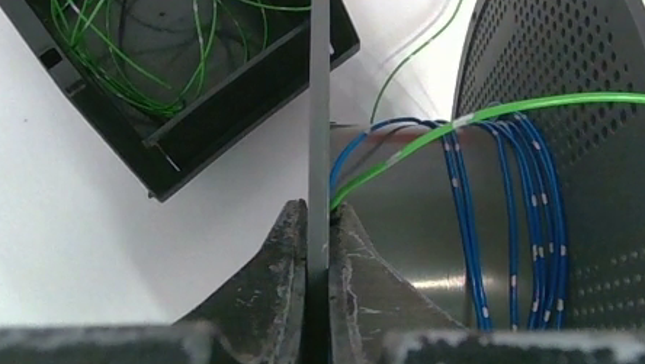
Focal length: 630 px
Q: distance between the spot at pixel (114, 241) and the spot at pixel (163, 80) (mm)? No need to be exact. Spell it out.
Eighty-four millimetres.
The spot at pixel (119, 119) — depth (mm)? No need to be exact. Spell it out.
Two hundred fifty-one millimetres.
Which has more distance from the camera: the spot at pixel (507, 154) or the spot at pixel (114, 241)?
The spot at pixel (114, 241).
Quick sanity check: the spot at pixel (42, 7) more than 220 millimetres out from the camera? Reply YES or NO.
YES.
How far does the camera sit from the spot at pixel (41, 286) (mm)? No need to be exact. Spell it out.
Two hundred ninety-five millimetres.
